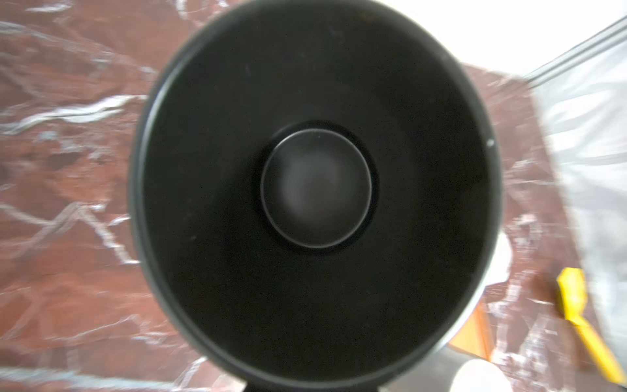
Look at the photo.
Of the two, the wall near [508, 27] and the marble tabletop near [68, 203], which one is farther back? That would be the wall.
How distant is the marble tabletop near [68, 203] from the wall near [508, 27]? Roughly 30.4 inches in a straight line.
Compare the depth of the point at [70, 157] and the point at [550, 329]; which is closer to the camera? The closer one is the point at [70, 157].
